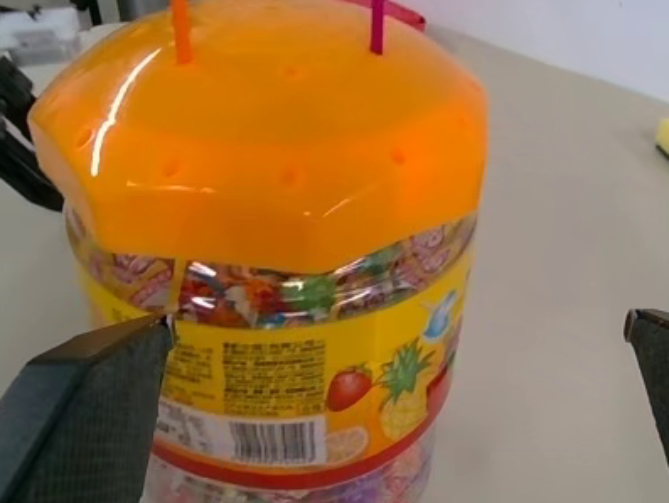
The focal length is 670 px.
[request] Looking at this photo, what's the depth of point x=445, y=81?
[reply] 17.1 centimetres
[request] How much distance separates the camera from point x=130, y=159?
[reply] 15.1 centimetres
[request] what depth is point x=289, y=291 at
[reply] 15.8 centimetres
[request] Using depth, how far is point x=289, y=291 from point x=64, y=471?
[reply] 9.5 centimetres
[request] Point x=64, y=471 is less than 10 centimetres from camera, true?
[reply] yep
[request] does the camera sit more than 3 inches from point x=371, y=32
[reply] yep
